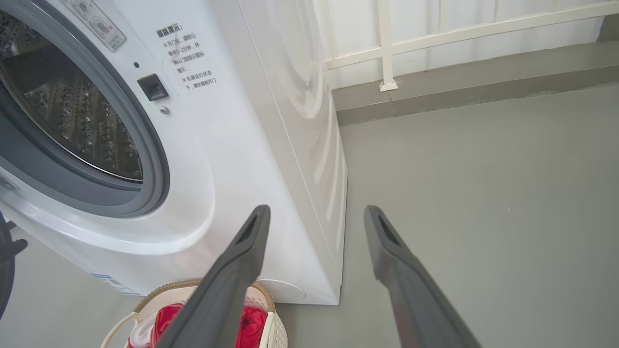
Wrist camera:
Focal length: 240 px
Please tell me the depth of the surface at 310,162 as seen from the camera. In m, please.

approx. 0.366 metres

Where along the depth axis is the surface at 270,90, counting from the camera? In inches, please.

approx. 9.7 inches

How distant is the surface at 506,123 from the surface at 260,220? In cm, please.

approx. 102.4 centimetres

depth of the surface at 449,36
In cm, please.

approx. 91.6 centimetres

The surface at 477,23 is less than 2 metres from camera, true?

yes

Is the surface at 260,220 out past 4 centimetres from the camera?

yes

